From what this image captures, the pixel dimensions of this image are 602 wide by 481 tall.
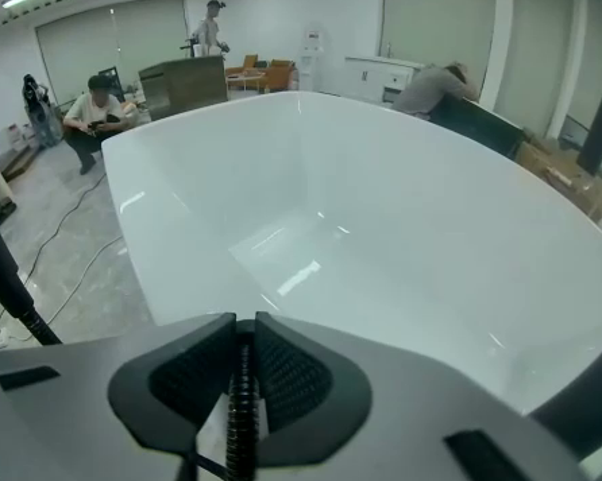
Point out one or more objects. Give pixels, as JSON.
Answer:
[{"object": "ribbed hose", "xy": [239, 412]}]

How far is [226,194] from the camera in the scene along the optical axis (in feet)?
1.991

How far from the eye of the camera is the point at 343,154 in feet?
2.286

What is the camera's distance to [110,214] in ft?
2.923

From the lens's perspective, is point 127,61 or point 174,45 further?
point 174,45

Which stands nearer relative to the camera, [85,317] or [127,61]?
[85,317]

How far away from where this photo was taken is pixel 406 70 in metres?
1.968

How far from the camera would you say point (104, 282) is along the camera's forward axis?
63.5 cm

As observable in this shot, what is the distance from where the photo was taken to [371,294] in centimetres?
67.7

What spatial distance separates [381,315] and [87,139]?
8.279 feet

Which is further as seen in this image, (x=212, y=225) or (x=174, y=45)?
(x=174, y=45)

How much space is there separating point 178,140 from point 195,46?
4.770ft

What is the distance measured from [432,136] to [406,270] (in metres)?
0.424

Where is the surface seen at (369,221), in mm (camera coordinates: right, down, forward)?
(241, -63, 728)

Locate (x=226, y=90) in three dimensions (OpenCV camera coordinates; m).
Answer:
(-0.513, -1.125, 1.212)

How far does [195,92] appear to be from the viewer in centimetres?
104.8

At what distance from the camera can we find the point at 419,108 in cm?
148.7

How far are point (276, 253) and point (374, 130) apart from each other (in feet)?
1.744
